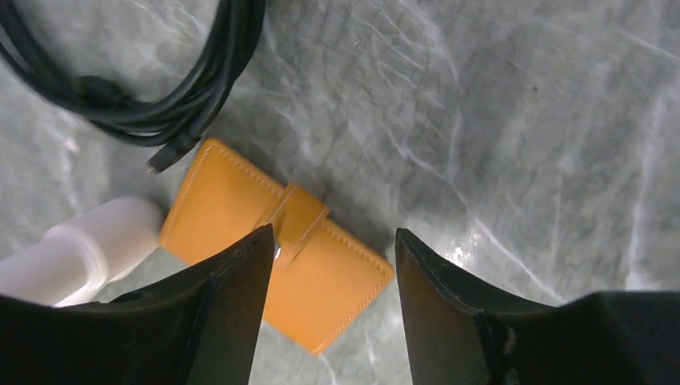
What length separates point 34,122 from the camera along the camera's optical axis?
0.644ft

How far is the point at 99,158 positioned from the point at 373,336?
0.18m

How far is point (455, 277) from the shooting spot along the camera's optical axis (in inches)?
3.53

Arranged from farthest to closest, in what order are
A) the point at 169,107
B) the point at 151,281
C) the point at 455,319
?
the point at 151,281
the point at 169,107
the point at 455,319

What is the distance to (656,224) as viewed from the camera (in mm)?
136

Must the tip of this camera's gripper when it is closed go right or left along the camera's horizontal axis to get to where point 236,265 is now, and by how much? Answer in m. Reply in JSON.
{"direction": "left", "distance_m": 0.026}

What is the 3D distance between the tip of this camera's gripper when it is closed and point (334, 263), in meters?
0.02

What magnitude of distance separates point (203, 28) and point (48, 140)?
12.6 centimetres

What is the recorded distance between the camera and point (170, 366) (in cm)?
6.4

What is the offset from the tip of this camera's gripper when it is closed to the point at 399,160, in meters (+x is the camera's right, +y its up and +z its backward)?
(0.029, 0.032, -0.003)

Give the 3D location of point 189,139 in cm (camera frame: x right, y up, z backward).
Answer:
(-6.9, 2.2, -15.2)

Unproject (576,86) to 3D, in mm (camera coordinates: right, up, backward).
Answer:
(84, 38, -126)

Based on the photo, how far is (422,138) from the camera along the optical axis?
0.15 meters

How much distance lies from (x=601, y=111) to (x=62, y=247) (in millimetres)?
221

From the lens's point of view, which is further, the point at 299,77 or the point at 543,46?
the point at 299,77

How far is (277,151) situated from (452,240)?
92 mm

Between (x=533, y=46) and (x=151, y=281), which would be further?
(x=151, y=281)

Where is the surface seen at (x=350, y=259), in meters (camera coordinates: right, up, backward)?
(0.002, -0.032, -0.163)

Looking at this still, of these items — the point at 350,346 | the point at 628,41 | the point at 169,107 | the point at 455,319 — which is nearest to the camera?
the point at 455,319

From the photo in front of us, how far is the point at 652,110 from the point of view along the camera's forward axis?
0.404ft

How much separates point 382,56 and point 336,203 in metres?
0.07

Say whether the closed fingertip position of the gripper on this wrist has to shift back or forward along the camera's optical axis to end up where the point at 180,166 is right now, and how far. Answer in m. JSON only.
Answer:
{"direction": "forward", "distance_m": 0.033}

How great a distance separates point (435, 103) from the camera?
0.460 feet

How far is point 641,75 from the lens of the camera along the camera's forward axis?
0.12 metres

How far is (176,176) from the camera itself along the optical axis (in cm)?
18.5

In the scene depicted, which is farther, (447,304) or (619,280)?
(619,280)

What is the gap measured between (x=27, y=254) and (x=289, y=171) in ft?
0.36
